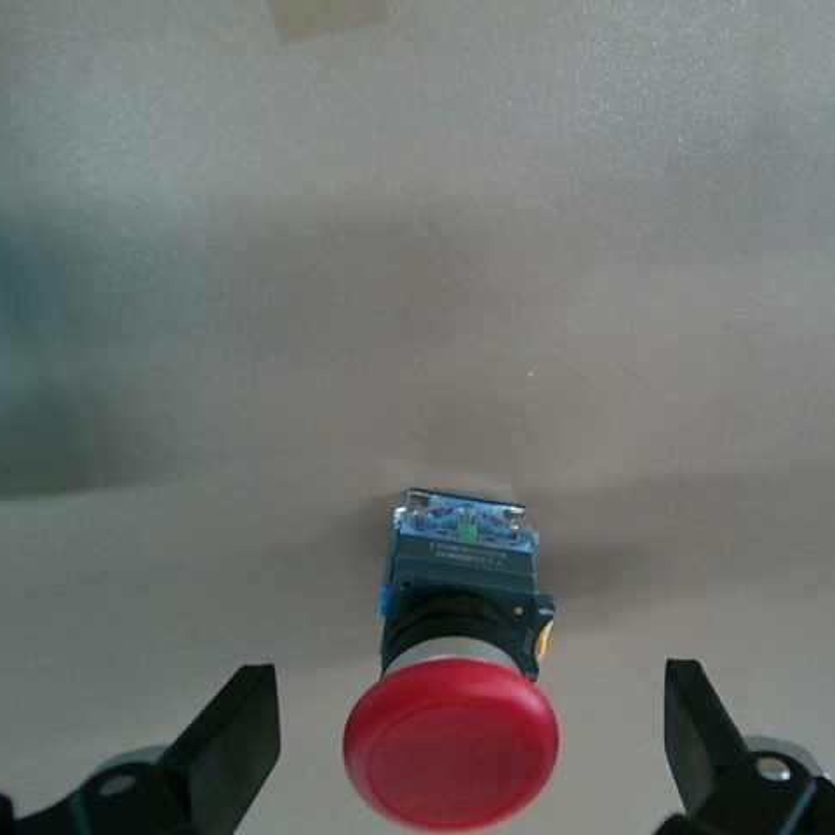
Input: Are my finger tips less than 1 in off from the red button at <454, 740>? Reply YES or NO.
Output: NO
